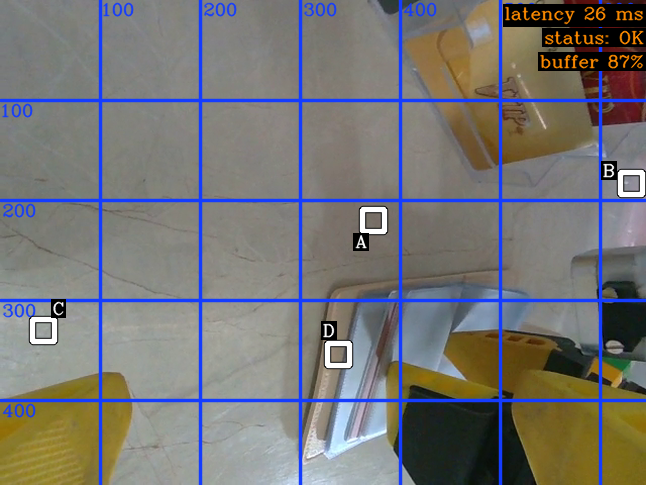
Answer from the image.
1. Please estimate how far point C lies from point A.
13.6 centimeters
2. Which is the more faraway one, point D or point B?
point B
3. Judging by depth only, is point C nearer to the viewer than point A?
yes
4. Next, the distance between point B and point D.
31.6 centimeters
